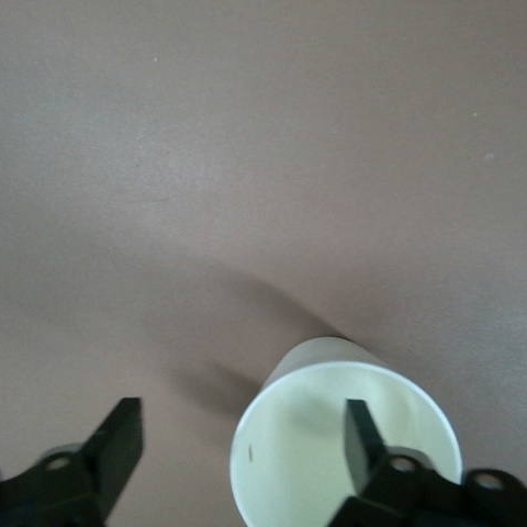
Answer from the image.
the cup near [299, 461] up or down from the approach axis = down
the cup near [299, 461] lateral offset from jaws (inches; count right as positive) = 1.0
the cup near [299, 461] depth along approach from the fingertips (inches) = 1.4
